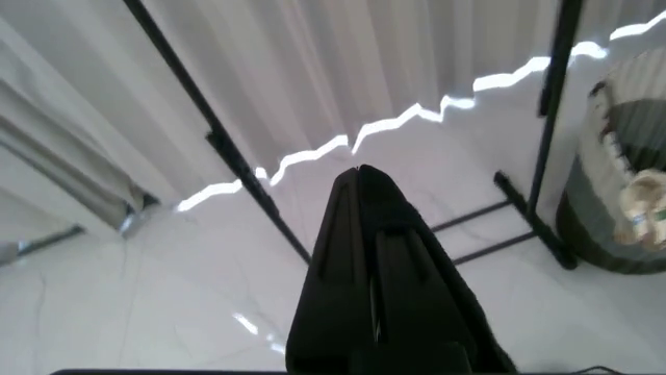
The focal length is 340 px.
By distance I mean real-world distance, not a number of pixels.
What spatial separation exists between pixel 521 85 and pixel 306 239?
119.0cm

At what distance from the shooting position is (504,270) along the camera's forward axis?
3.455ft

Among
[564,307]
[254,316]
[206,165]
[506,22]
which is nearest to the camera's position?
[564,307]

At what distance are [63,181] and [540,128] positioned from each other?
202.5cm

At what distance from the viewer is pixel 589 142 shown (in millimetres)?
783

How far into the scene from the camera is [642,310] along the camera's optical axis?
887 mm

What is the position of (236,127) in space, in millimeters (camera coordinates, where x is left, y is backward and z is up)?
(413, -1469, 272)

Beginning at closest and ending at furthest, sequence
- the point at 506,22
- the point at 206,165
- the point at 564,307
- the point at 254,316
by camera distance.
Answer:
1. the point at 564,307
2. the point at 254,316
3. the point at 506,22
4. the point at 206,165

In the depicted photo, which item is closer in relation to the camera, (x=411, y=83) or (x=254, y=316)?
(x=254, y=316)

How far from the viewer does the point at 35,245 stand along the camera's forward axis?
176.3 centimetres

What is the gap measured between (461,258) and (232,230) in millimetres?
940

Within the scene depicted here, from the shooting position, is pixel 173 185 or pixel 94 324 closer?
pixel 94 324

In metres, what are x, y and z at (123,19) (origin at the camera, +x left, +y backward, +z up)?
(0.686, -1.096, 0.563)

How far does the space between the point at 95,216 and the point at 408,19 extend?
161.9cm

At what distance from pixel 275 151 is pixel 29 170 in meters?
1.006

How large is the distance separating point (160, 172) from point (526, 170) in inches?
61.03

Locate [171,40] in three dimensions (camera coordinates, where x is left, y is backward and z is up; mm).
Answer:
(557, -1160, 520)

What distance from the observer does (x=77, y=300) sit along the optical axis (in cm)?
148.6

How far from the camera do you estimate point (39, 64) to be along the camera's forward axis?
112.8cm

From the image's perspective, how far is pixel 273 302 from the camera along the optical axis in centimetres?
120.8

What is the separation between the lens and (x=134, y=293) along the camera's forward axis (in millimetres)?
1418

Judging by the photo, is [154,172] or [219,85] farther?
[154,172]

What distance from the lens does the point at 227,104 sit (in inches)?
54.61
